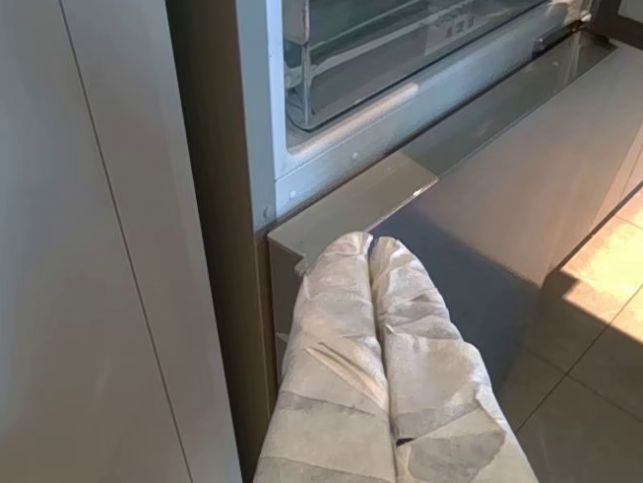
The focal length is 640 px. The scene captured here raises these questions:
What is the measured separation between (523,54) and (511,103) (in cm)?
9.2

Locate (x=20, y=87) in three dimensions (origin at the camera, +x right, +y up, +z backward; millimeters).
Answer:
(-156, 79, -335)

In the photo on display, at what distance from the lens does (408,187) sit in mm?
606

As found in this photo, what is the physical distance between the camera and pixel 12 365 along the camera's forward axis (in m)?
0.419

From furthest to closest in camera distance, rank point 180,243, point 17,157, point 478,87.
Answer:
point 478,87, point 180,243, point 17,157

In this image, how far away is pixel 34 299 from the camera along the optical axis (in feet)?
1.336

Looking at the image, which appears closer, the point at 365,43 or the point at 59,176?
the point at 59,176

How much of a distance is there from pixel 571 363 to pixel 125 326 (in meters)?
1.199

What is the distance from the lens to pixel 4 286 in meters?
0.384

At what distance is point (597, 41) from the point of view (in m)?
0.830

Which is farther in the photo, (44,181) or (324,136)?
(324,136)

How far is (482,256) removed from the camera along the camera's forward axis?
827mm

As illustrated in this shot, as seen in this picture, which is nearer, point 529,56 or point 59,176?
point 59,176

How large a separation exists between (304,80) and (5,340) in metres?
0.293

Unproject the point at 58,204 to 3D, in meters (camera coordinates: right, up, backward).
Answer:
(-0.159, 0.022, -0.386)

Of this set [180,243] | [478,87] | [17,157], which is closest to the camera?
[17,157]

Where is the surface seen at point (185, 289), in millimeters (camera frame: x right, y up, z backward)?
(-111, -39, -519)

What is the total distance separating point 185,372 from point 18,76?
31.8 cm

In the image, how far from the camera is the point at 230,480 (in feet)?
2.498

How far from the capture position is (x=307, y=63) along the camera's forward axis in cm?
50.7

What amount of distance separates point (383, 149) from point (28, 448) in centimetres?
40.8

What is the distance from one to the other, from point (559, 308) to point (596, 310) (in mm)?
85

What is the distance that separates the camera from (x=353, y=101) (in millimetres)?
587
